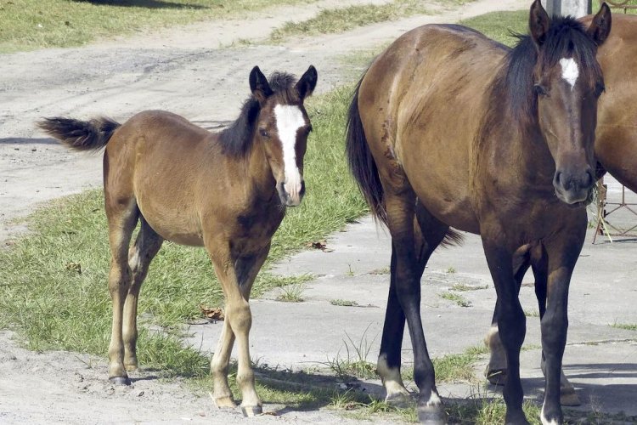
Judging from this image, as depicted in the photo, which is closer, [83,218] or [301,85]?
[301,85]

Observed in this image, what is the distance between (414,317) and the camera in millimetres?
11781

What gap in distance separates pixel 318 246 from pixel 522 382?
6.65 metres

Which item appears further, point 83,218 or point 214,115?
point 214,115

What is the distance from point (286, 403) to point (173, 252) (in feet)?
20.1

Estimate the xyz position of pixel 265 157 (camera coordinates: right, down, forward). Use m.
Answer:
(-0.28, -0.29, 11.18)

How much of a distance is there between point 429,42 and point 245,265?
1.88 meters

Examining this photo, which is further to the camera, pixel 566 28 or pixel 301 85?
pixel 301 85

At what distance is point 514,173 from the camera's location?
32.3ft

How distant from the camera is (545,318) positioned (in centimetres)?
1029

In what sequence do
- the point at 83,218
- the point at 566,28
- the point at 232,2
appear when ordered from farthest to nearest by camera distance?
the point at 232,2
the point at 83,218
the point at 566,28

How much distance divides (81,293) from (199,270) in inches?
70.5

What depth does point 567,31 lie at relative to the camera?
928 cm

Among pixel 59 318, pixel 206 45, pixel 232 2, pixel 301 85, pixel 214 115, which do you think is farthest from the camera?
pixel 232 2

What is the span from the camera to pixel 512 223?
32.9 ft

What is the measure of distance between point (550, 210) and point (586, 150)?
898 millimetres

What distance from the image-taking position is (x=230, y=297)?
36.8 feet

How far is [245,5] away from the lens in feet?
187

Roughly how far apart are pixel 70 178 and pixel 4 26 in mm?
20628

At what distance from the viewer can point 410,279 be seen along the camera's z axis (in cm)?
1199

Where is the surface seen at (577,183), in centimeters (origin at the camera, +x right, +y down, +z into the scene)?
(106, -12, 872)

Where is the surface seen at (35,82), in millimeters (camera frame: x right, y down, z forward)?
(-4777, -2198, 35750)

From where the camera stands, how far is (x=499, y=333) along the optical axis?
10484 millimetres
